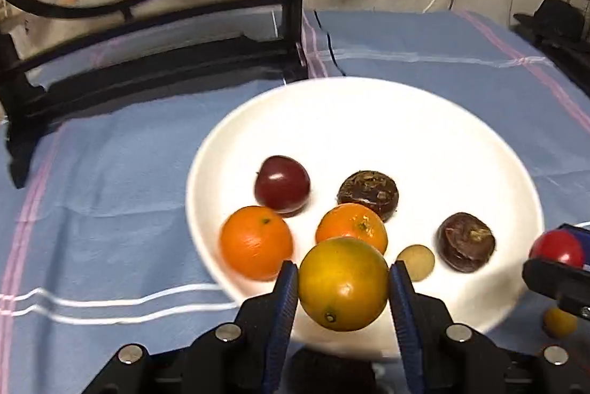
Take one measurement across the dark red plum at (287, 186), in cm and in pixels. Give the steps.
True size ≈ 3.7 cm
Edges: (258, 172), (308, 197)
Apparent size = √((308 − 258)² + (197 − 172)²) = 56 px
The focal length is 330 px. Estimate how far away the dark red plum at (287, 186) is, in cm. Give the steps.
Depth = focal length × true size / apparent size = 330 × 3.7 / 56 = 21.8 cm
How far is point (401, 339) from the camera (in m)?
0.094
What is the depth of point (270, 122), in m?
0.274
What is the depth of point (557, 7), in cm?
84.4
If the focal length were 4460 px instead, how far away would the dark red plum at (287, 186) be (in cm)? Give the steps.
Depth = focal length × true size / apparent size = 4460 × 3.7 / 56 = 294.7 cm
